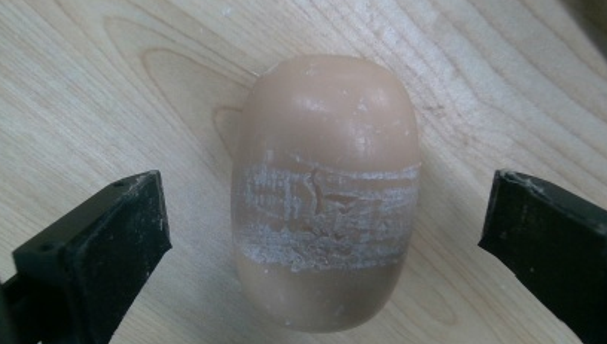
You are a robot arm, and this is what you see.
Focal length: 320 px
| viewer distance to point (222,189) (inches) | 4.7 |
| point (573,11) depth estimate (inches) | 4.0 |
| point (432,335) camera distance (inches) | 5.2 |
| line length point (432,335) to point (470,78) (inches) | 4.0 |
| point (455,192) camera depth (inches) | 4.6 |
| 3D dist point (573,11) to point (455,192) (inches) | 2.7 |
